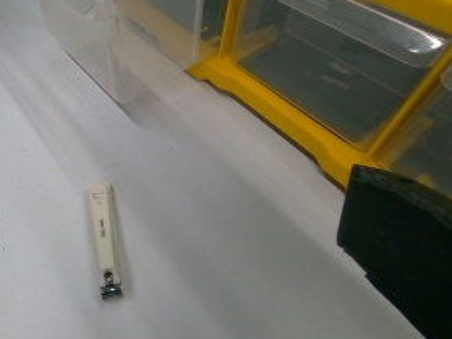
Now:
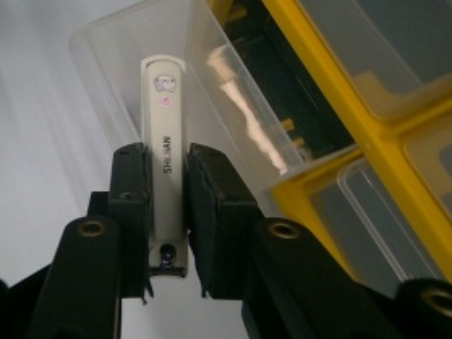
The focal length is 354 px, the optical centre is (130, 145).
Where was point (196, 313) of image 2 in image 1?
[164, 180]
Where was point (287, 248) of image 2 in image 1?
on the gripper
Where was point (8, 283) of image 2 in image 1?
out of view
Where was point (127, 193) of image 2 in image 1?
on the gripper
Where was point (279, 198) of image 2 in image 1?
[212, 72]
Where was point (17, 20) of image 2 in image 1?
out of view
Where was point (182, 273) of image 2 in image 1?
on the gripper
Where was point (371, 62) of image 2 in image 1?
out of view
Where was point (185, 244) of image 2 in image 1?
on the gripper
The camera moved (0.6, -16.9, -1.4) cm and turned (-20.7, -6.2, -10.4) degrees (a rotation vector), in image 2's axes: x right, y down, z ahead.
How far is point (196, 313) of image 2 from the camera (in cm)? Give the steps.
In image 1: (164, 180)
Lens distortion: small
Corrected for the turn = (164, 180) rotated by (20.7, 6.2, 10.4) degrees = (210, 60)
Shift in y = 60 - 313 = -253 px
Pixels from centre = 60 - 145 = -85 px
Depth = (focal length × move down - pixels from centre × move ahead) / shift = (354 × (-16.9) - (-85) × (-1.4)) / (-253) = (-5982.6 - 119) / (-253) = -6101.6 / (-253) = 24.1 cm
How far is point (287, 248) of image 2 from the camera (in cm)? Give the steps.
In image 1: it moves with the camera, so can't triangulate
Estimated depth ≈ 6.1 cm
